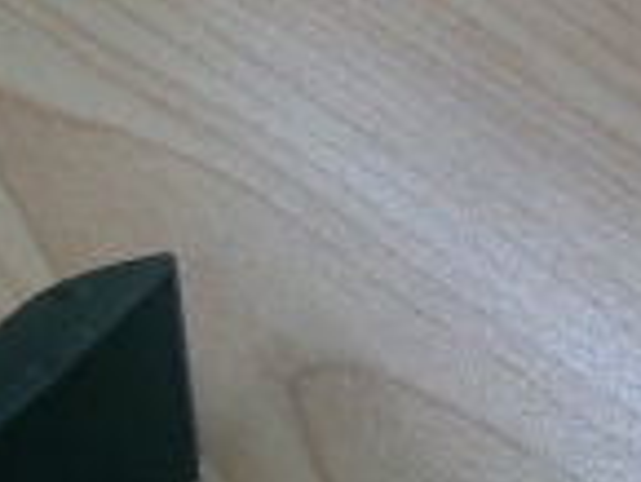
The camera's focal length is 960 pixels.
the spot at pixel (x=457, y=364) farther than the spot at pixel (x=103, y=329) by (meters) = 0.027
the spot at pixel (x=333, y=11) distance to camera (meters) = 0.129
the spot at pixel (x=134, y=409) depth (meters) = 0.080
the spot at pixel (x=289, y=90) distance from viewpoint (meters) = 0.125
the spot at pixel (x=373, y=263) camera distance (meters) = 0.111
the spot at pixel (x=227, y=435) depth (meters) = 0.105
